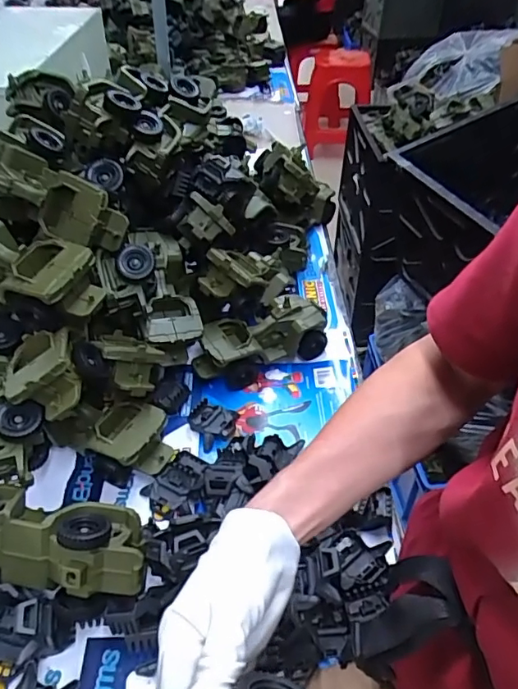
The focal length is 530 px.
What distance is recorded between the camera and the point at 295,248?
85.4cm

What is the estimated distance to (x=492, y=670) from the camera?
0.888 feet

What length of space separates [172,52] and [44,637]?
4.854ft

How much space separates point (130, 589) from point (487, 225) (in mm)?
746

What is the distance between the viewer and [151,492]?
57.3 cm

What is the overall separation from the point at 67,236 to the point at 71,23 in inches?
30.61

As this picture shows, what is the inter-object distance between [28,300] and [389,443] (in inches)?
14.21

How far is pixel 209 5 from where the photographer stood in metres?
1.596

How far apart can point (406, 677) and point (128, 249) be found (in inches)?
18.92

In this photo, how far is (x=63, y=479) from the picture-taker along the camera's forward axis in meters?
0.616

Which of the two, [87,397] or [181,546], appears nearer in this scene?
[181,546]

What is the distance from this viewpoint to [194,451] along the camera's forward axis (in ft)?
2.078

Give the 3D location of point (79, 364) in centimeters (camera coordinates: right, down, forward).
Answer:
(-18.4, 2.1, 54.0)

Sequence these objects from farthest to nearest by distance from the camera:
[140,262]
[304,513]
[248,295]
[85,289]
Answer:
[248,295] → [140,262] → [85,289] → [304,513]

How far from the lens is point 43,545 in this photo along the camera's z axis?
46.6cm

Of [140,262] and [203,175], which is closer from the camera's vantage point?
[140,262]

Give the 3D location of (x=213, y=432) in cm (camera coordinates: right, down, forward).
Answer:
(-5.5, 10.7, 63.5)

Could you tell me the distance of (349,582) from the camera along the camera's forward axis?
48.5 cm

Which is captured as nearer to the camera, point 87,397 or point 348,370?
point 87,397

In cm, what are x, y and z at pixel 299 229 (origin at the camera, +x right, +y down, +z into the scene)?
(6.7, -19.1, 87.3)

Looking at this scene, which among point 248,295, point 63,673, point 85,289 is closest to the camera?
point 63,673

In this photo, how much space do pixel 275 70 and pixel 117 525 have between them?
61.81 inches

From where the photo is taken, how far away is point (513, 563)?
0.237 m
